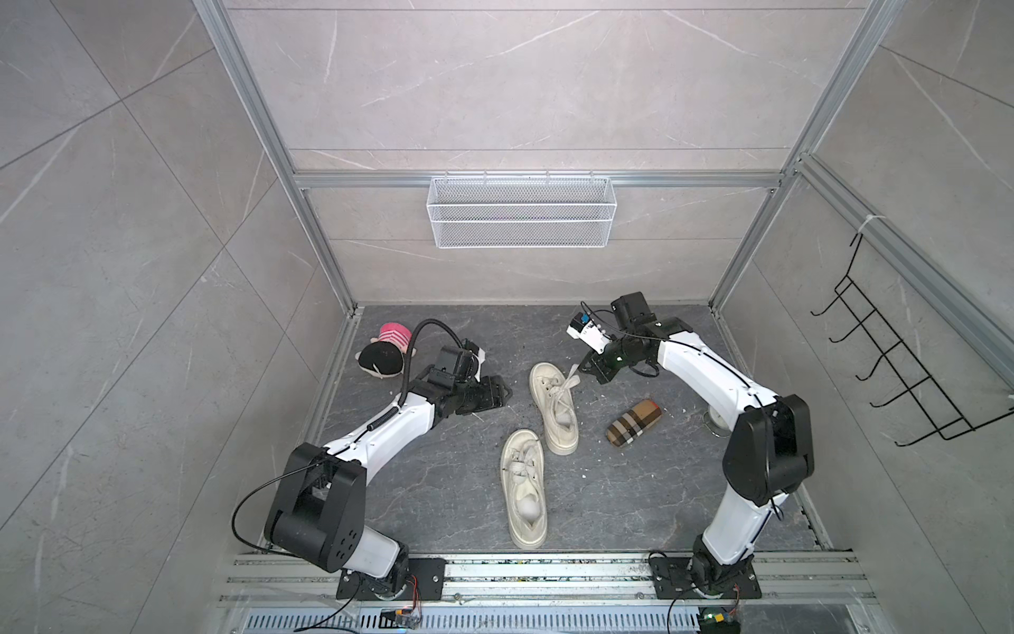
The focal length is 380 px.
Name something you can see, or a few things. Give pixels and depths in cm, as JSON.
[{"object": "aluminium corner frame post", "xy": [878, 14], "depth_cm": 69.3}, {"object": "white wire mesh basket", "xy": [457, 219], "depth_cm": 95.6}, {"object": "black wire hook rack", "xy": [949, 422], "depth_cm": 59.3}]
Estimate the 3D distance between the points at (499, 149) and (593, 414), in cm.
68.4
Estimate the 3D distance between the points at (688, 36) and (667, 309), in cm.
71.0
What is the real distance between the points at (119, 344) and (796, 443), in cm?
93.1
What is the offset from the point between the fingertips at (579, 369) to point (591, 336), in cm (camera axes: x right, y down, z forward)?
1.2, -7.5, -8.3
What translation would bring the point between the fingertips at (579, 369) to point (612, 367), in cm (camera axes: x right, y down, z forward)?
5.4, -1.1, -9.8
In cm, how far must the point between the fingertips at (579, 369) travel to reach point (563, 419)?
13.0
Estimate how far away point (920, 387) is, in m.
0.652
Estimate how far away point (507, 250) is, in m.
1.112
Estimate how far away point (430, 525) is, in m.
0.822
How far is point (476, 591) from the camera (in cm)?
74.3
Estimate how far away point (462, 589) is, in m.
0.744
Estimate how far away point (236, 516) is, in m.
0.418
